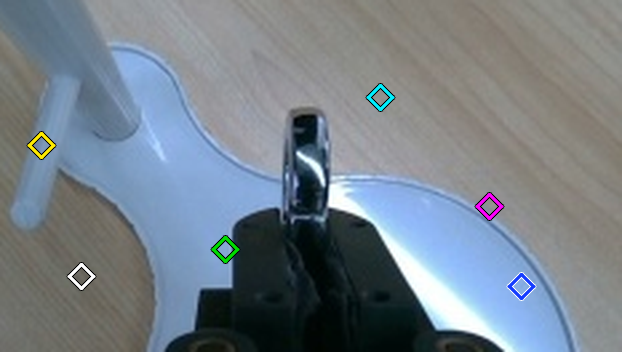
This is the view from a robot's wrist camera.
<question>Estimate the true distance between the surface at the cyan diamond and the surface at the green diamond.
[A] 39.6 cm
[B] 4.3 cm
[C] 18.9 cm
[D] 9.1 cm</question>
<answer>D</answer>
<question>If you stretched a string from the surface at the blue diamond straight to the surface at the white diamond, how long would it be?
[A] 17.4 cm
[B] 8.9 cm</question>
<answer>A</answer>
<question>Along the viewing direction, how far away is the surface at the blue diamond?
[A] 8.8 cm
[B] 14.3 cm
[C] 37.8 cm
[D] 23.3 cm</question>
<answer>D</answer>
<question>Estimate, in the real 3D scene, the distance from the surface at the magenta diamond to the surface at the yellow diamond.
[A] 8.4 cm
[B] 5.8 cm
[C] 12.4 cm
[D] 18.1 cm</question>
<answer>D</answer>
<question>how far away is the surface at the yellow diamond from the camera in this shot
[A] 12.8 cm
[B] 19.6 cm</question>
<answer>A</answer>
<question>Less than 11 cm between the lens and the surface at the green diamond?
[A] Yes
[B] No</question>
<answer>B</answer>
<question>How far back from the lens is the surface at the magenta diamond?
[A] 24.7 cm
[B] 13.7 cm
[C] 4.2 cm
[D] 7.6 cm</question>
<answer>A</answer>
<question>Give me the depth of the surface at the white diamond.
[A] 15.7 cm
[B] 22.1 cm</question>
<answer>B</answer>
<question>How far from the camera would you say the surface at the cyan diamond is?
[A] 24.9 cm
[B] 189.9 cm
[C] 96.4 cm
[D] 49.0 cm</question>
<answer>A</answer>
